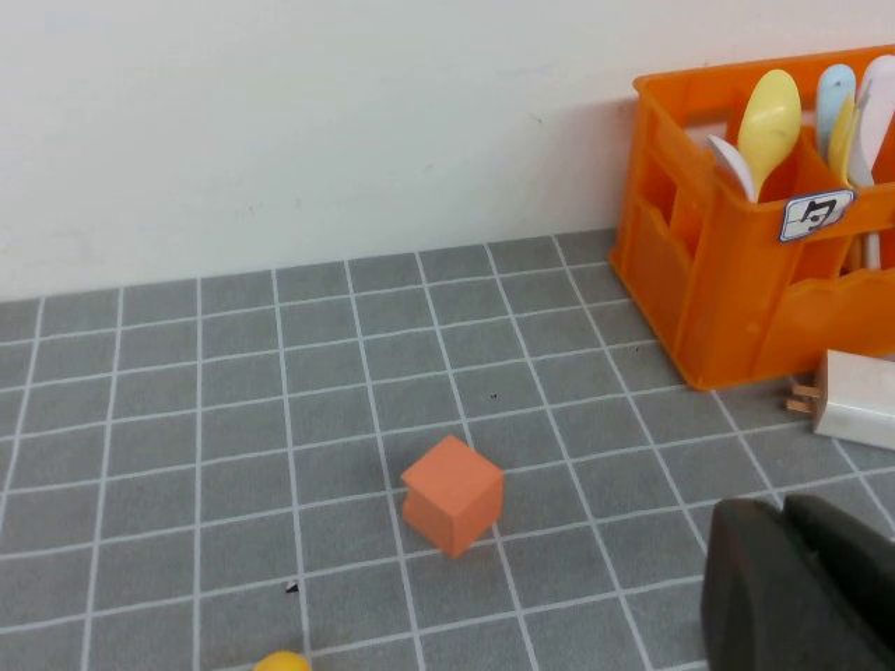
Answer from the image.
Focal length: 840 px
What width must the gripper clear to close on the orange cube at pixel <453, 494>?
5 centimetres
How far does the orange cube at pixel <453, 494> lie from the point of view of this shot?
41 centimetres
